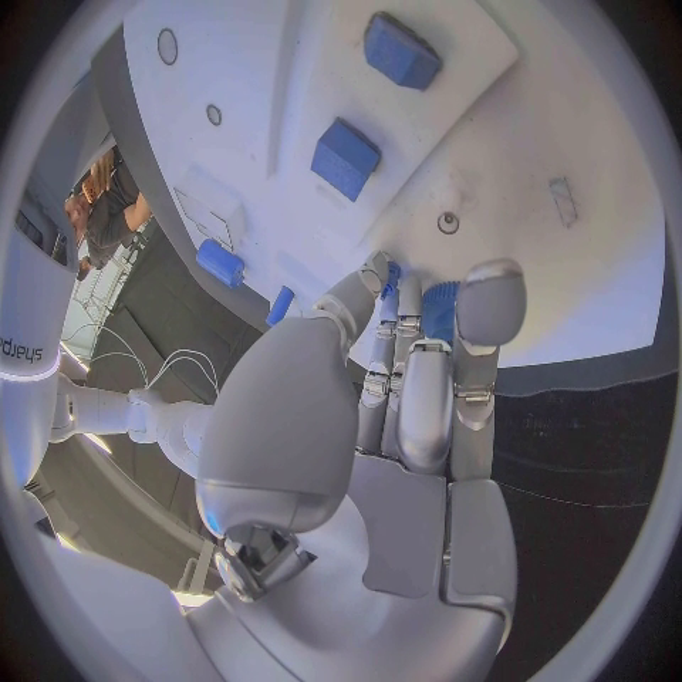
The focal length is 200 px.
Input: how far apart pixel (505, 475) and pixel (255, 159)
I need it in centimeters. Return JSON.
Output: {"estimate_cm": 79.4}
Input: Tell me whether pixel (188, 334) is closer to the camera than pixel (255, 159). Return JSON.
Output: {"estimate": false}
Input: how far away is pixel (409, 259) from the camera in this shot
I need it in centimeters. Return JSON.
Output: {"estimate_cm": 11.1}
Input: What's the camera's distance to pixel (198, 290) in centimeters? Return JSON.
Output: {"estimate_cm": 116.7}
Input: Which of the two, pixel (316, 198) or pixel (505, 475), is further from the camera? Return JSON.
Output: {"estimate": "pixel (505, 475)"}
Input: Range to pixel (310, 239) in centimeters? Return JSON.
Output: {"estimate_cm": 13.7}
